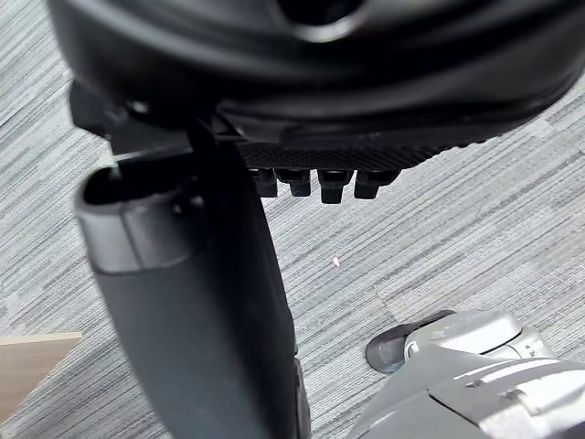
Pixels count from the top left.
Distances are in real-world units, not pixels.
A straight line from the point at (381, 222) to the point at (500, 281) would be 24 cm long.
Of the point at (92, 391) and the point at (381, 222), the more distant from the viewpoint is the point at (92, 391).
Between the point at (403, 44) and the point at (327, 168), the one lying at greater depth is the point at (327, 168).
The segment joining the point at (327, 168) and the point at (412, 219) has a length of 52 cm.
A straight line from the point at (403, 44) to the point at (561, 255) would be 65 cm long.
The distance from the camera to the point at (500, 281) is 52 cm.
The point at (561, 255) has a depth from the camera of 50 cm.
